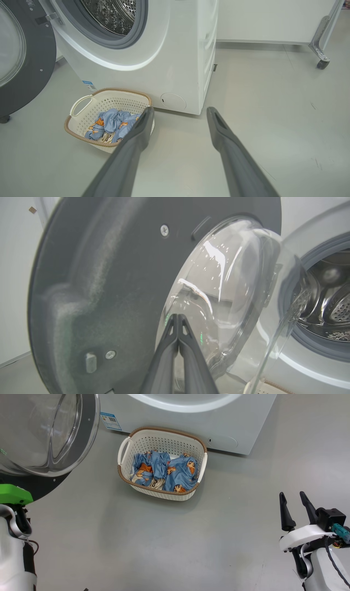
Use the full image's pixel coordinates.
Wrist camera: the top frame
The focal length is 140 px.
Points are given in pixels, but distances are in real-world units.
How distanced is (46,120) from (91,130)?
17.06 inches

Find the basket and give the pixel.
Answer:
[82, 103]

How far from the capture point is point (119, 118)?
0.552 m

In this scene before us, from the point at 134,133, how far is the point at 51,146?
0.746m

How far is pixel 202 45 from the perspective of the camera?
398 mm

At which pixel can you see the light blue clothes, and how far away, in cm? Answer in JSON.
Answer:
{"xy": [115, 127], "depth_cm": 52.0}

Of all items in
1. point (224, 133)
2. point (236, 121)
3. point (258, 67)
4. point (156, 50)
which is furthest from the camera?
point (258, 67)

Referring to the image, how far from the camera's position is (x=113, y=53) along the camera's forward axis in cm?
48.5

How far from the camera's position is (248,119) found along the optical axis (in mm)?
541

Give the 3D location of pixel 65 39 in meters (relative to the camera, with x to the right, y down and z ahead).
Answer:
(-0.412, -0.258, 0.493)

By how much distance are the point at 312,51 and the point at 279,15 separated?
35.6cm

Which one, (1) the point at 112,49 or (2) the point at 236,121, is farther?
(2) the point at 236,121

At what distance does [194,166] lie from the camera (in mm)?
443

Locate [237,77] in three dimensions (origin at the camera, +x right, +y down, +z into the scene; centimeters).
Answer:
(34.9, -16.9, 73.8)

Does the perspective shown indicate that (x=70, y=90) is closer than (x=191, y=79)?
No

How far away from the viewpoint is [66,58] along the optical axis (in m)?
0.563

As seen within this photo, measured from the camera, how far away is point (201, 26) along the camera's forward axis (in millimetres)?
340

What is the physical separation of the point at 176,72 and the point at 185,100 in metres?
0.122

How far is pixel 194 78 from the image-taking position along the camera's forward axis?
1.394 feet
